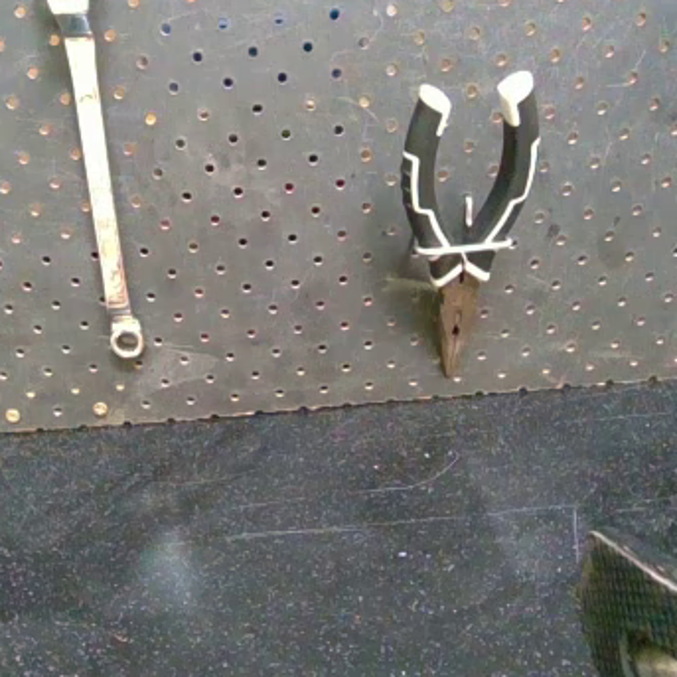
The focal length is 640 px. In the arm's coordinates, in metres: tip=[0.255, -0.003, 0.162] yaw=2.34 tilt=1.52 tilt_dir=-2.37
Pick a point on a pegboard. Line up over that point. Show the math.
Pegboard: at (267, 101)
Spot straight below the gripper: below the image
Offset right in the image: about -0.008 m
Offset up in the image: about 0.257 m
Image right, in the arm's axes = (cos(yaw), sin(yaw)) = (cos(2.34), sin(2.34)) = (-0.696, 0.718)
Image up, in the arm's axes = (-sin(yaw), cos(yaw)) = (-0.718, -0.696)
Move = offset right * image right + offset up * image up = -0.008 * (-0.696, 0.718) + 0.257 * (-0.718, -0.696) = (-0.179, -0.185) m
New position = tip + move = (0.255, -0.003) + (-0.179, -0.185) = (0.076, -0.188) m
Distance to move = sqrt((-0.179)^2 + (-0.185)^2) = 0.257 m
Lined up before the move (within 0.02 m)? 0.257 >= 0.02, so no
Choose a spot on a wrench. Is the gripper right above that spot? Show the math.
Wrench: at (93, 160)
Spot straight below the gripper: below the image
Offset right in the image: about -0.093 m
Offset up in the image: about 0.243 m
Image right, in the arm's axes = (cos(yaw), sin(yaw)) = (cos(2.34), sin(2.34)) = (-0.696, 0.718)
Image up, in the arm's axes = (-sin(yaw), cos(yaw)) = (-0.718, -0.696)
Move = offset right * image right + offset up * image up = -0.093 * (-0.696, 0.718) + 0.243 * (-0.718, -0.696) = (-0.110, -0.236) m
New position = tip + move = (0.255, -0.003) + (-0.110, -0.236) = (0.145, -0.239) m
Distance to move = sqrt((-0.110)^2 + (-0.236)^2) = 0.260 m
Lined up (within 0.02 m)? 0.260 >= 0.02, so no
